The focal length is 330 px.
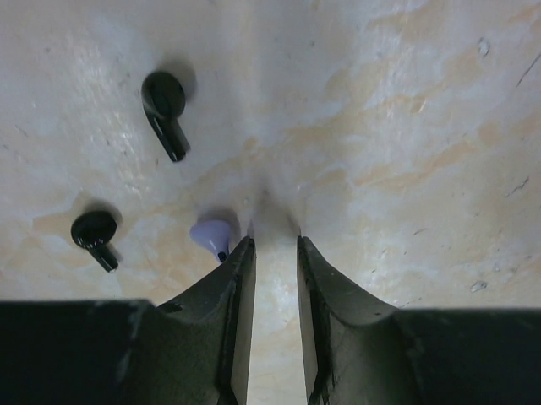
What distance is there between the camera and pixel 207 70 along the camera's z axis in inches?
4.30

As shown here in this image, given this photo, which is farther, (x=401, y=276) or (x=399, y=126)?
(x=401, y=276)

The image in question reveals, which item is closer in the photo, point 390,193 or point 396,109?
point 396,109

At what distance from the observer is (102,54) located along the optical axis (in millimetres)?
104

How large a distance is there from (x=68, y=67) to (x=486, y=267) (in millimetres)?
207

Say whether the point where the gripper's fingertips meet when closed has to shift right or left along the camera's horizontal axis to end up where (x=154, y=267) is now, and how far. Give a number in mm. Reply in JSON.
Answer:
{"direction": "left", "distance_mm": 58}

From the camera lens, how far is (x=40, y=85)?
10.8 cm

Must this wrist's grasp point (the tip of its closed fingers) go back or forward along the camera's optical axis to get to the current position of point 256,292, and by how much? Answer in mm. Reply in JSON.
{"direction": "forward", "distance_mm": 22}

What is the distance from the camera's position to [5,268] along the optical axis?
15.0 centimetres

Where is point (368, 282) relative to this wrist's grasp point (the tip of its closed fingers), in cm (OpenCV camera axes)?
(4.9, 2.3, 2.4)

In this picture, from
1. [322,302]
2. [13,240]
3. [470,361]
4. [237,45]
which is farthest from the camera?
[13,240]

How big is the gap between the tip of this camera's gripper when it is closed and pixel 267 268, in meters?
0.019

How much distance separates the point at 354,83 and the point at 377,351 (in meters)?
0.098

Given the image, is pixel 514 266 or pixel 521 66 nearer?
pixel 521 66

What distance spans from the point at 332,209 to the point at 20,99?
122 millimetres

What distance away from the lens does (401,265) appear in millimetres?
168

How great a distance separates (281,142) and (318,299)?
0.064 m

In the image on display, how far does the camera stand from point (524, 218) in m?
0.156

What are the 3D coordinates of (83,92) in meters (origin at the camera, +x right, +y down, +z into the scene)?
(-0.064, -0.037, 0.110)

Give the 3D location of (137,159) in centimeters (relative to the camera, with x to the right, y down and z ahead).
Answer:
(-5.2, -1.7, 12.5)

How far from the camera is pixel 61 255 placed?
5.81 inches

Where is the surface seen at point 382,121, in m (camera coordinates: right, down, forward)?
(0.041, -0.031, 0.124)

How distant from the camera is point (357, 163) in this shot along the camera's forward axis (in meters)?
0.133

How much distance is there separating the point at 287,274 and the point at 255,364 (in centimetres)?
8.2

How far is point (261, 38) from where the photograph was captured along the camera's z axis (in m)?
0.105

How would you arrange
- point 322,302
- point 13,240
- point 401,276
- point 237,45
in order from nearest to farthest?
point 322,302
point 237,45
point 13,240
point 401,276
